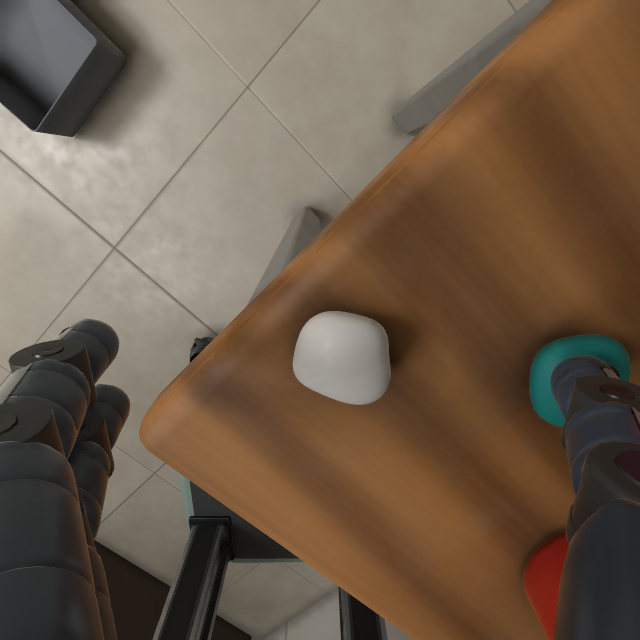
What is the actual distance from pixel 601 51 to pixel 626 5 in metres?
0.012

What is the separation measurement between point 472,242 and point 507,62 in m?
0.055

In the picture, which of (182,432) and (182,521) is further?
(182,521)

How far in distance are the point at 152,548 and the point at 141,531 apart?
0.082 meters

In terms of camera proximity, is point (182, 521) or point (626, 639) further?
point (182, 521)

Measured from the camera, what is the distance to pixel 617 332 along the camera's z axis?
147 mm

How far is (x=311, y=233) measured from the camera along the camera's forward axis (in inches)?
24.53

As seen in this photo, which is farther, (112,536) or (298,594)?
(298,594)

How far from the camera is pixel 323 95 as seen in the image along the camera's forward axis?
0.866 m

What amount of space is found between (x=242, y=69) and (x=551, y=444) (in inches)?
37.15

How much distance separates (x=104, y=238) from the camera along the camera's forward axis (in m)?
0.972

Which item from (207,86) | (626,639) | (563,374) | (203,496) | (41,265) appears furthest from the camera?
(41,265)

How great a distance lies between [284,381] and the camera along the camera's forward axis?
15.3cm

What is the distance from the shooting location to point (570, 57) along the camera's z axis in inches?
4.55

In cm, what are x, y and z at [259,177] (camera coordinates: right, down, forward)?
(-14.3, -33.7, 92.5)

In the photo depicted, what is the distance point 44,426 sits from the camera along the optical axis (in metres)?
0.068

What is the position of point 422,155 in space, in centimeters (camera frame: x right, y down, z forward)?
(3.4, -5.4, 12.8)

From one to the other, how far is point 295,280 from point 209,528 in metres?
0.971

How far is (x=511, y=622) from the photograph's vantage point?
204 millimetres

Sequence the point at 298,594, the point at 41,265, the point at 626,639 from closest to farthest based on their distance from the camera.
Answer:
the point at 626,639, the point at 41,265, the point at 298,594

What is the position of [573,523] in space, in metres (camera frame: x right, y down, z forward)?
(0.051, 0.041, 0.079)

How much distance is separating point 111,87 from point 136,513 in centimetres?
123.2

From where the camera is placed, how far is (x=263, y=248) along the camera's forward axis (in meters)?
0.983
